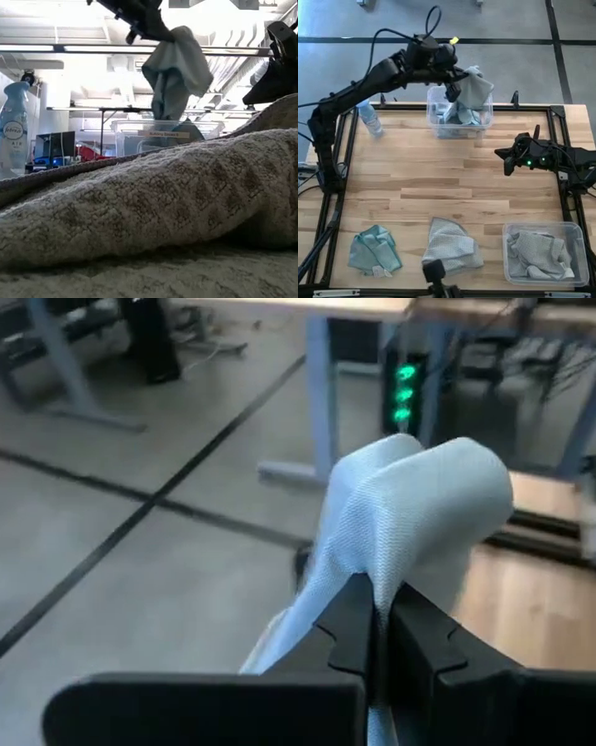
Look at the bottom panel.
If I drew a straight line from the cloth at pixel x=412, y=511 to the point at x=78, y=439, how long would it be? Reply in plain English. The distance from the cloth at pixel x=412, y=511 to the point at x=78, y=439 is 2.85m.
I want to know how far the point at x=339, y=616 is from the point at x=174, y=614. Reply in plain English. Straight-line distance, the point at x=339, y=616 to the point at x=174, y=614: 1.59m.
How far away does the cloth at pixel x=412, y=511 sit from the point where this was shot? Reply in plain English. The distance from the camera to the cloth at pixel x=412, y=511 comes out to 0.09m.
